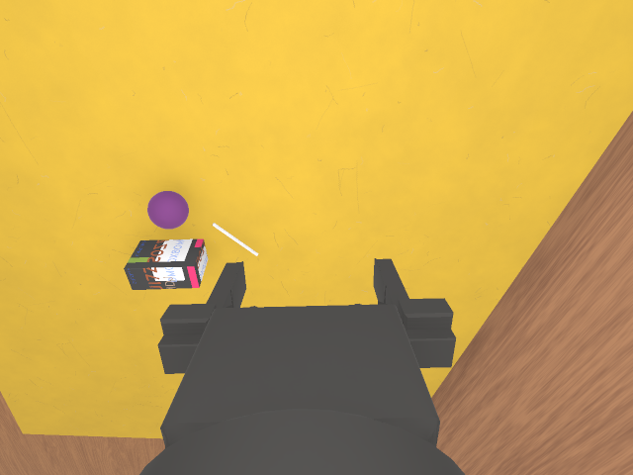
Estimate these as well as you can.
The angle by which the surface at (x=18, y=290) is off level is 0 deg.
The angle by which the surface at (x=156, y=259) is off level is 90 deg.
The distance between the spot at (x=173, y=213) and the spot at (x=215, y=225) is 2.4 in.
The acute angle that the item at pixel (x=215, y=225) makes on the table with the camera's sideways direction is 46 deg.
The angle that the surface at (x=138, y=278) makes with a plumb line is 90 deg.
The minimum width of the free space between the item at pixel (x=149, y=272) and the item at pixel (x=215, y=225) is 1.0 in.
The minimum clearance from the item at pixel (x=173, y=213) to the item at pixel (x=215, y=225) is 1.3 in.
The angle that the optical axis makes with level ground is 55 deg.
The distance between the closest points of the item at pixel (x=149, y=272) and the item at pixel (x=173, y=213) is 1.3 in.
